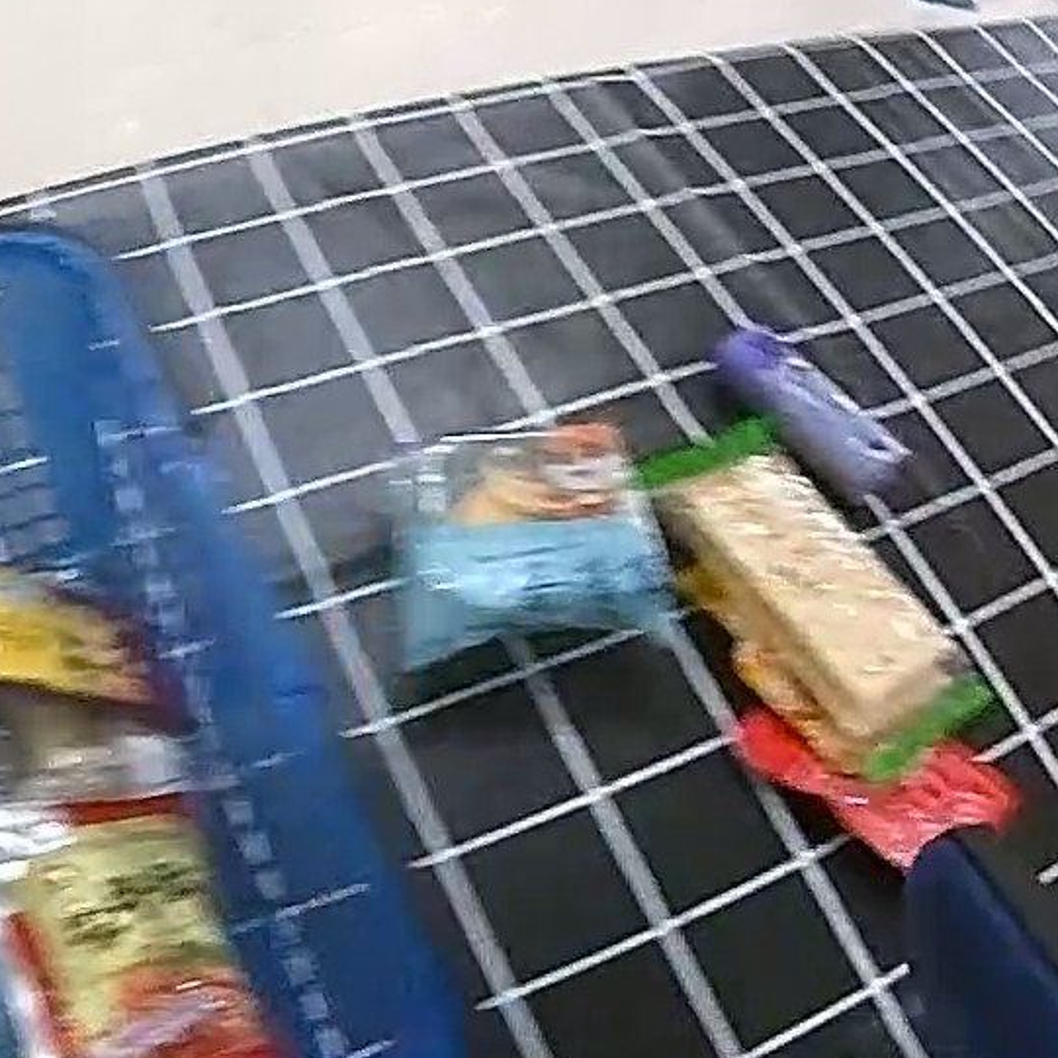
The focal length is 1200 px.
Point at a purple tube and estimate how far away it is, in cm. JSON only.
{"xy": [810, 417], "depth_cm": 42.2}
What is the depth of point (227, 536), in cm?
25.4
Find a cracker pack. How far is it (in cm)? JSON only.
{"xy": [820, 603], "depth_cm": 37.3}
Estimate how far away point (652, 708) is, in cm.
37.1
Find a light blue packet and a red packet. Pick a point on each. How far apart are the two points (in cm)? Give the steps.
Light blue packet: at (517, 544), depth: about 36.6 cm
Red packet: at (908, 808), depth: about 34.1 cm
Gap in the image plane: about 14.8 cm
Depth gap = 36.6 - 34.1 = 2.5 cm
Straight-line distance = sqrt(gap in the image plane^2 + depth gap^2) = sqrt(14.8^2 + 2.5^2) = 15.0 cm
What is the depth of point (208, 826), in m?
0.337
